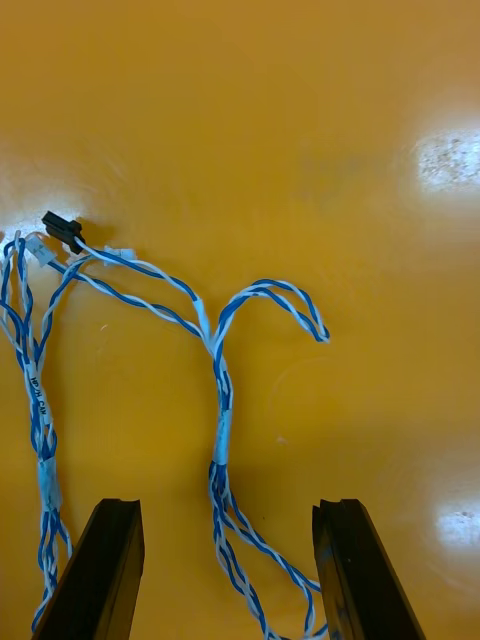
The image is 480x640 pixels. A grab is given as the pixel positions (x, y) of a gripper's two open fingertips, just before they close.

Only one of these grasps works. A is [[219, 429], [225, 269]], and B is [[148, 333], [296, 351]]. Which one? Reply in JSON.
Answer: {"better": "B", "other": "slips"}

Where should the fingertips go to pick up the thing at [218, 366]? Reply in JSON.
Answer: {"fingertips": [[177, 346], [266, 355]]}

